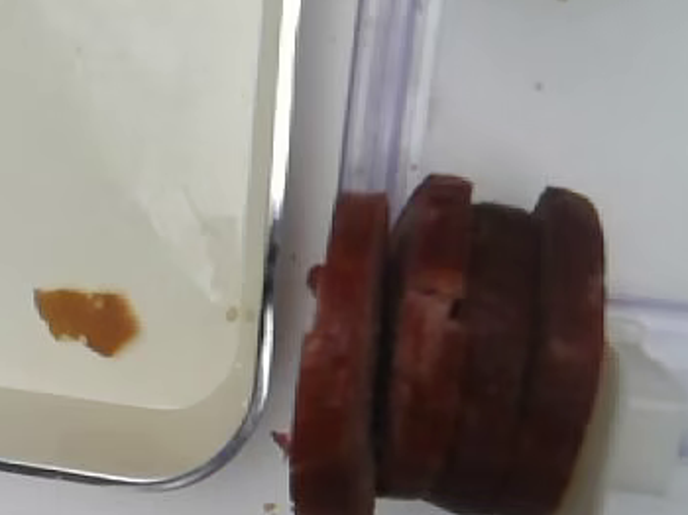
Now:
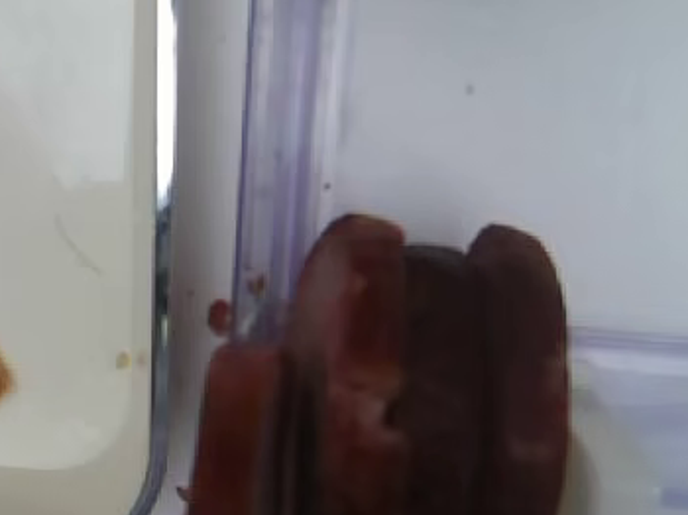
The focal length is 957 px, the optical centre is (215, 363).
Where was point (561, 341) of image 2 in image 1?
[599, 264]
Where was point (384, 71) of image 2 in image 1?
[466, 69]
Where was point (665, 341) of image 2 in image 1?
out of view
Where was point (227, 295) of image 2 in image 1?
[324, 259]
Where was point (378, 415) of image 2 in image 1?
[444, 313]
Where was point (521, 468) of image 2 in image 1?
[563, 366]
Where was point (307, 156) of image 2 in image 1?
[398, 139]
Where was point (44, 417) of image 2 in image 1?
[163, 361]
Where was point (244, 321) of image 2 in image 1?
hidden
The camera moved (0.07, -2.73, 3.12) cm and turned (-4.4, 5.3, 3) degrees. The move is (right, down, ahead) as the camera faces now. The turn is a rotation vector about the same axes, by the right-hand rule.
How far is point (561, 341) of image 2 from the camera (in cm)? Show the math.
Same point in image 1: (599, 264)
Lens distortion: small
With the camera's turn undone = (599, 264) rotated by (4.4, -5.3, -3) degrees = (496, 176)
Disparity in y = 176 - 341 = -165 px
Pixels from centre = 176 - 363 = -187 px
Depth = (focal length * move down - pixels from centre * move ahead) / disparity = (957 * (-2.73) - (-187) * 3.12) / (-165) = (-2612.61 - (-583.44)) / (-165) = -2029.17 / (-165) = 12.3 cm
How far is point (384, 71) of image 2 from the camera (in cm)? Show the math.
Same point in image 1: (466, 69)
Lens distortion: small
With the camera's turn undone = (466, 69) rotated by (4.4, -5.3, -3) degrees = (361, -18)
Disparity in y = -18 - 71 = -89 px
Pixels from centre = -18 - 363 = -381 px
Depth = (focal length * move down - pixels from centre * move ahead) / disparity = (957 * (-2.73) - (-381) * 3.12) / (-89) = (-2612.61 - (-1188.72)) / (-89) = -1423.89 / (-89) = 16.0 cm
